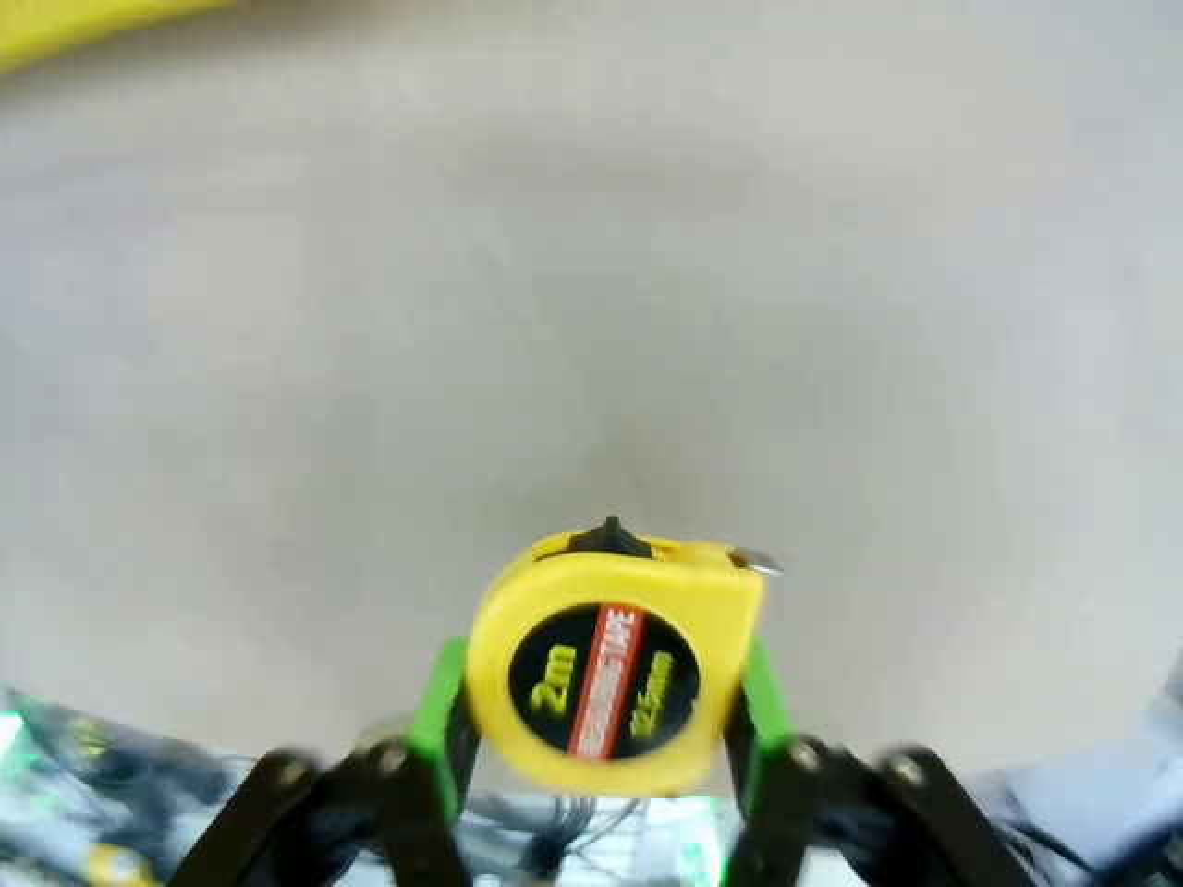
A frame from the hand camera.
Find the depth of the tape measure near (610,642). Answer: 11.7 centimeters.
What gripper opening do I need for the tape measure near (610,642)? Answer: 5.0 centimeters.
